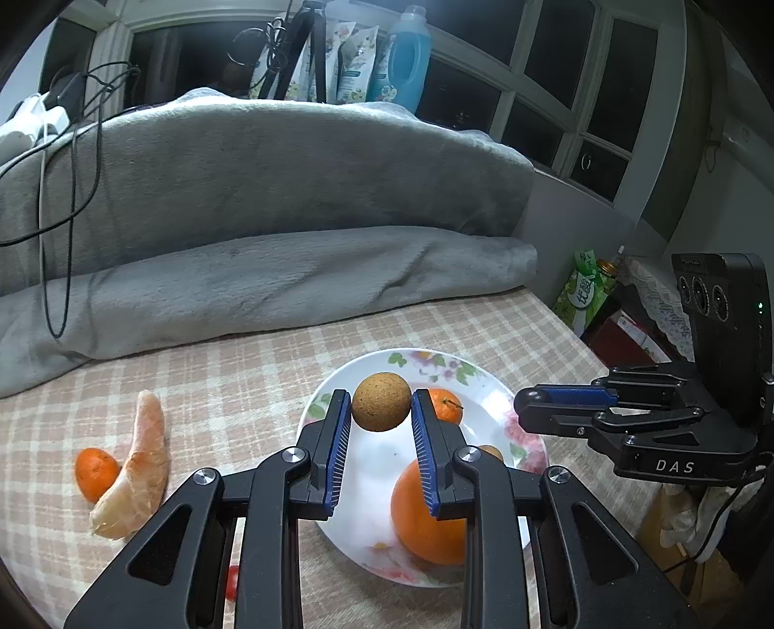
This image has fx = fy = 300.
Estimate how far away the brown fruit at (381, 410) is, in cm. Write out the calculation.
Physical size ≈ 2.4 cm
Edge pixels: (381, 372), (381, 431)
Size in the image = 431 − 372 = 59 px
Depth = focal length × physical size ÷ size in the image = 300 × 2.4 ÷ 59 = 12.2 cm
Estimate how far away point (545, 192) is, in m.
0.42
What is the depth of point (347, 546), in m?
0.12
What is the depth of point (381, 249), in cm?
30.6
